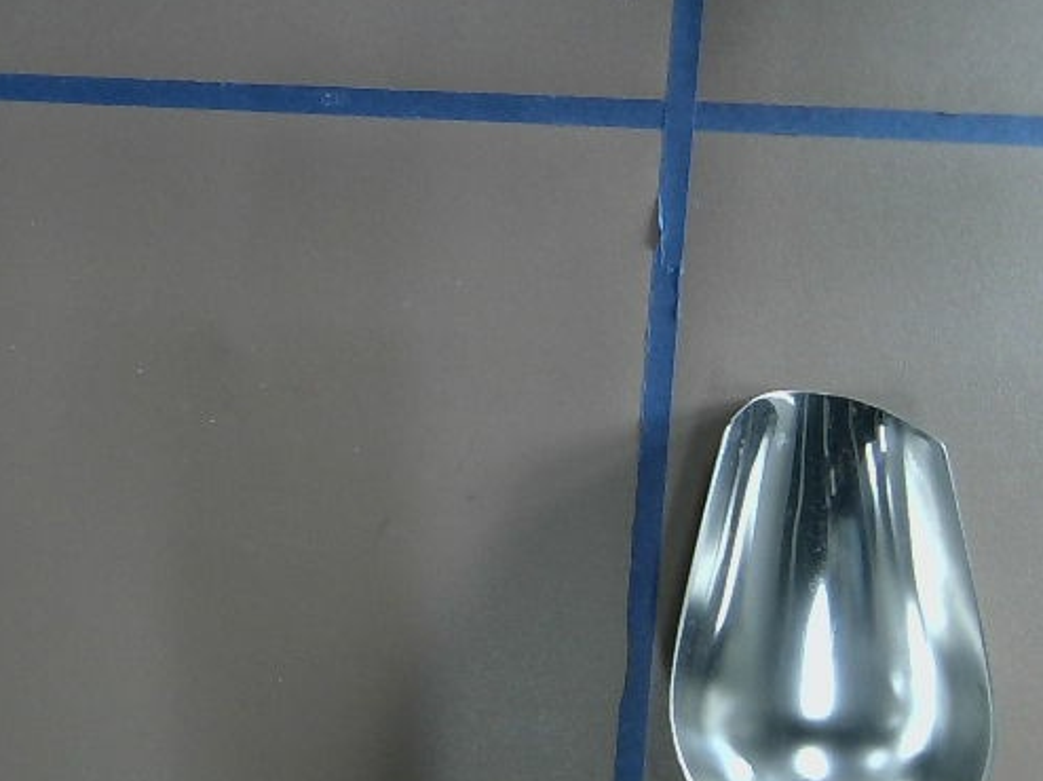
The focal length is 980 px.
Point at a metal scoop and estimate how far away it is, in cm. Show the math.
Location: (830, 699)
Edges: (678, 630), (980, 630)
Apparent span = 980 − 678 = 302 px
True span ≈ 9.7 cm
Depth = focal length × true span / apparent span = 980 × 9.7 / 302 = 31.5 cm
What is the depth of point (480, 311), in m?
0.346
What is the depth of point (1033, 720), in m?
0.334
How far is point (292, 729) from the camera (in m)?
0.357
